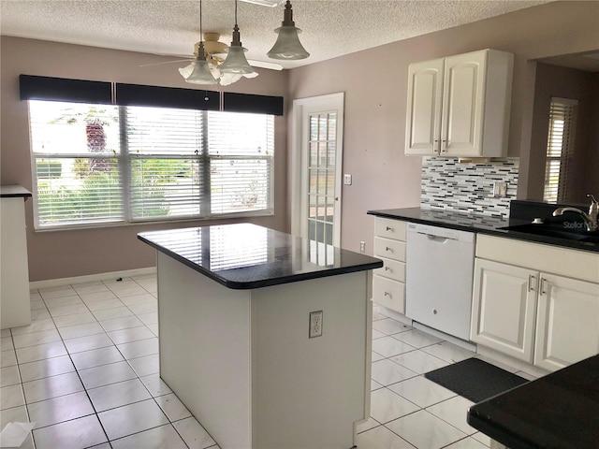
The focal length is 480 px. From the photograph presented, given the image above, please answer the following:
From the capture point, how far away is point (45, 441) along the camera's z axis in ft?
7.57

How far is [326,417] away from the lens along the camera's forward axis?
221 centimetres

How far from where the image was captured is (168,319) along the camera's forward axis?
112 inches

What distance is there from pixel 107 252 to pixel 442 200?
354cm

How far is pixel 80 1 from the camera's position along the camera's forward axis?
3.43m

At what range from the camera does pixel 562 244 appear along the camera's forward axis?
272 centimetres

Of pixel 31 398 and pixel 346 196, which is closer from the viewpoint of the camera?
pixel 31 398

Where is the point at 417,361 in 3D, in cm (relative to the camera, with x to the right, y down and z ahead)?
(81, 94, 326)

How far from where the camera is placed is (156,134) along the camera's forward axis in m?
5.35

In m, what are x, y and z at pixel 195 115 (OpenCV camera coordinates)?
(-1.21, -1.27, 5.57)

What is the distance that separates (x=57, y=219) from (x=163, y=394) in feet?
9.54

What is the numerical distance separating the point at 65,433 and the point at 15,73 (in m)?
3.63

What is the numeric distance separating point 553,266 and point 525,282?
21cm

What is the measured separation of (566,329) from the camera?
2734 mm

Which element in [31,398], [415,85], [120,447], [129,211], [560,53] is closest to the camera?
[120,447]

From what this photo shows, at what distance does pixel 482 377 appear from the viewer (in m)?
3.03

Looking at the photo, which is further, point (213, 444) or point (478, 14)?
point (478, 14)

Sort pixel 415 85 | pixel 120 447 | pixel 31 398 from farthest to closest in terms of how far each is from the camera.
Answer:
pixel 415 85, pixel 31 398, pixel 120 447

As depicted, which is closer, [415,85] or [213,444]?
[213,444]

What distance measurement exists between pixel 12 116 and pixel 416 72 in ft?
12.4

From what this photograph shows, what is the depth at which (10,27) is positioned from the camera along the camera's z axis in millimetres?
4168

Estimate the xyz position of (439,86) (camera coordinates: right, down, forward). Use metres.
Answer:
(1.08, -1.06, 3.69)

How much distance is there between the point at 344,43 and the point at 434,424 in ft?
11.5
